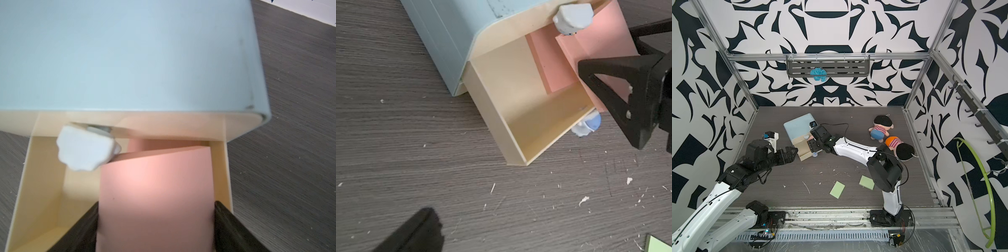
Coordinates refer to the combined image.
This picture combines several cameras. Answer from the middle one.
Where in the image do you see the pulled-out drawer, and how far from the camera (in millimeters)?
[526, 112], 260 millimeters

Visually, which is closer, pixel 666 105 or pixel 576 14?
pixel 666 105

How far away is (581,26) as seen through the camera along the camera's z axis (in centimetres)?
18.5

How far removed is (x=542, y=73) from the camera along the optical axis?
26.2 centimetres

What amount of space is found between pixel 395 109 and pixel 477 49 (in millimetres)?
142

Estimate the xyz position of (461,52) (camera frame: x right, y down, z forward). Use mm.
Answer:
(-29, -51, 195)

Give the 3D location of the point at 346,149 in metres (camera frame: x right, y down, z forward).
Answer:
(-0.136, 0.015, 0.278)

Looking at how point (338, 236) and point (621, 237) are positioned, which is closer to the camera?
point (338, 236)

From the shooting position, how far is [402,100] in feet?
0.965

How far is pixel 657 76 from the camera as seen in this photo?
0.146m

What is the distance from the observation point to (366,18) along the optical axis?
0.972 feet

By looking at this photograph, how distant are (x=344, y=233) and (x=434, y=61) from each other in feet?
0.521

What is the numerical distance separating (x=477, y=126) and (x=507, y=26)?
154mm

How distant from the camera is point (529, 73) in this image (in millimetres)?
263

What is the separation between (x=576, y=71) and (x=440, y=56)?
0.130 metres

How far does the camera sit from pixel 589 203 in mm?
329

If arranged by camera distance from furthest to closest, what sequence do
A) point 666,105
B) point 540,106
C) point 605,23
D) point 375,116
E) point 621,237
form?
point 621,237 → point 375,116 → point 540,106 → point 605,23 → point 666,105

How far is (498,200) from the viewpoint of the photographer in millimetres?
304
